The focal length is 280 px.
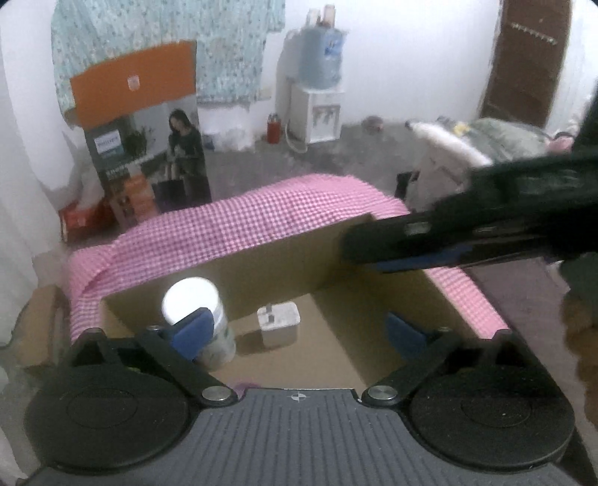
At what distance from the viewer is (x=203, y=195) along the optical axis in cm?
111.3

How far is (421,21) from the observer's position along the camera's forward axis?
4.679 feet

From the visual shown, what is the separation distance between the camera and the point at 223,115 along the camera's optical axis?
4.895ft

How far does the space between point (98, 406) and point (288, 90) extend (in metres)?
1.81

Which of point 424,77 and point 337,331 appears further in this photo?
point 424,77

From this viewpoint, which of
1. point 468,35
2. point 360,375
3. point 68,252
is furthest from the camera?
point 468,35

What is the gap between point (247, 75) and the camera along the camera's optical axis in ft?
4.55

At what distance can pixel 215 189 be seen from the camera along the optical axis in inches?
49.88

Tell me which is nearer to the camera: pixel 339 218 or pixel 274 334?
pixel 274 334

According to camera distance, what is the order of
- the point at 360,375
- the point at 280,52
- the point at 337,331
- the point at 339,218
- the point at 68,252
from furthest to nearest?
the point at 280,52
the point at 68,252
the point at 339,218
the point at 337,331
the point at 360,375

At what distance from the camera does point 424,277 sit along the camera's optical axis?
0.25 m

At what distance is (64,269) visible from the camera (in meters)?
0.88

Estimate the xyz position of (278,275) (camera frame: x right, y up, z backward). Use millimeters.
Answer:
(-26, -31, -310)

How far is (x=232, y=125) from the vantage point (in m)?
1.56

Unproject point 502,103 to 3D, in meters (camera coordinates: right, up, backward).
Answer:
(1.979, 1.413, -1.995)

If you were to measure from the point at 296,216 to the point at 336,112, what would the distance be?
4.524ft

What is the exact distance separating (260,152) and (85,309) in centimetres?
137.1

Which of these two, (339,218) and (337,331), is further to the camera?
(339,218)

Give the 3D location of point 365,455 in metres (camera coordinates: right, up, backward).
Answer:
(0.012, -0.040, -0.043)

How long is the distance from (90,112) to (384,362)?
1.01 m

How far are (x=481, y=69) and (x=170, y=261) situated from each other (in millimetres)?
3013

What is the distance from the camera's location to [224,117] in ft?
4.94

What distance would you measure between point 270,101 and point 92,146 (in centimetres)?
113.7
